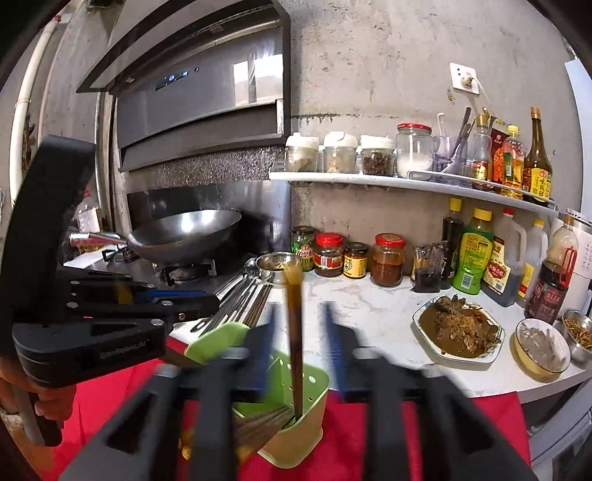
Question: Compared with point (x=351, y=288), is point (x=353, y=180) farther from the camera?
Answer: no

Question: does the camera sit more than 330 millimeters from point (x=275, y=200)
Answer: yes

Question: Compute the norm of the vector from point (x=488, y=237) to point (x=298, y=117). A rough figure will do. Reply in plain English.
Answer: Point (x=488, y=237) and point (x=298, y=117) are 629 millimeters apart.

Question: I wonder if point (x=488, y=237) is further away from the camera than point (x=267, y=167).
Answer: no

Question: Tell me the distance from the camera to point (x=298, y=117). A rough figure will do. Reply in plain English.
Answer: Point (x=298, y=117) is at a depth of 578 millimeters.

